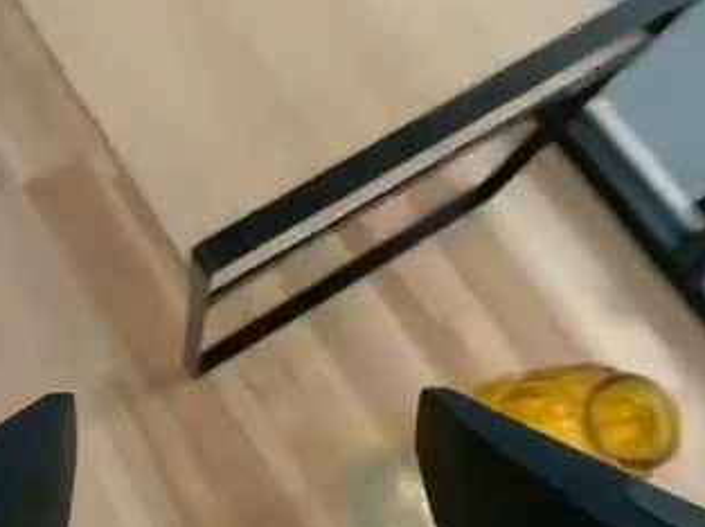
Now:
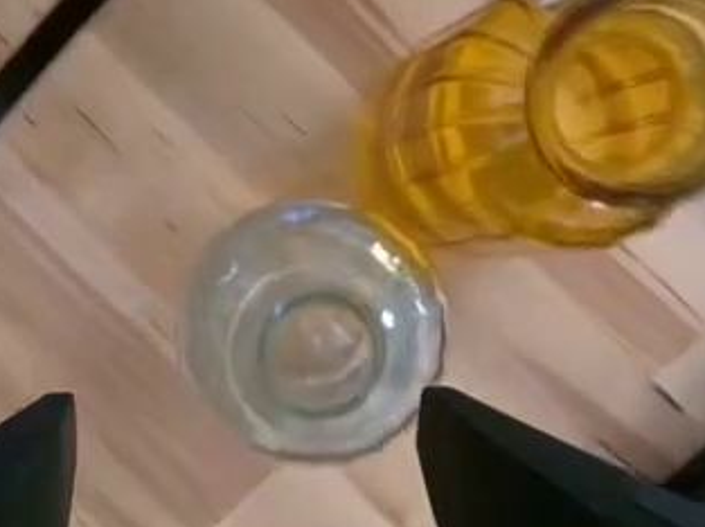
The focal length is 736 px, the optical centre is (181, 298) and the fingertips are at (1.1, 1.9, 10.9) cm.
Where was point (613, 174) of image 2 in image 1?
[623, 455]
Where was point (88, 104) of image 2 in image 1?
[293, 360]
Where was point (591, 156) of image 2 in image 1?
[613, 446]
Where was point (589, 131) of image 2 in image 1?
[612, 437]
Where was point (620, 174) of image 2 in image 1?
[626, 455]
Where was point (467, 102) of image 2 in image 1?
[548, 412]
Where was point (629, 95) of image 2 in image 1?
[627, 424]
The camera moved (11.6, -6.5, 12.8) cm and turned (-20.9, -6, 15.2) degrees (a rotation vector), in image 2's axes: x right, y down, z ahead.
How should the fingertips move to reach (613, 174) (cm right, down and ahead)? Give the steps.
Match in image 1: (623, 455)
Lens distortion: small
Without the rotation = (623, 455) rotated by (20.9, 6, -15.2) degrees = (737, 43)
Shift in y = 43 − 174 = -131 px
Pixels from centre = 43 − 298 = -255 px
Depth = (focal length × move down − pixels from centre × move ahead) ÷ shift = (736 × (-6.5) − (-255) × 12.8) ÷ (-131) = (-4784 − (-3264)) ÷ (-131) = -1520 ÷ (-131) = 11.6 cm
Right of the camera = (x − centre x) × depth ÷ focal length = (613 − 181) × 11.6 ÷ 736 = 6.8 cm
Down from the camera = (y − centre y) × depth ÷ focal length = (174 − 298) × 11.6 ÷ 736 = -2.0 cm
From the fingertips = (right, down, depth) − fingertips = (6.8, -2.0, 11.6) − (1.1, 1.9, 10.9) = (5.7, -3.9, 0.7) cm
Would closing now pinch that exact spot? no
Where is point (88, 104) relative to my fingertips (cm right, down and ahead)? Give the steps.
Match in image 1: (293, 360)
Lens distortion: small
Without the rotation = (293, 360) rotated by (20.9, 6, -15.2) degrees = (356, 42)
Shift in x = 356 − 88 = 268 px
Pixels from centre = 356 − 181 = 175 px
Depth = (focal length × move right − pixels from centre × move ahead) ÷ shift = (736 × 11.6 − 175 × 12.8) ÷ 268 = (8537.6 − 2240) ÷ 268 = 6297.6 ÷ 268 = 23.5 cm
Right of the camera = (x − centre x) × depth ÷ focal length = (88 − 181) × 23.5 ÷ 736 = -3.0 cm
Down from the camera = (y − centre y) × depth ÷ focal length = (104 − 298) × 23.5 ÷ 736 = -6.2 cm
From the fingertips = (right, down, depth) − fingertips = (-3.0, -6.2, 23.5) − (1.1, 1.9, 10.9) = (-4.1, -8.1, 12.6) cm
Would closing now pinch that exact spot? no
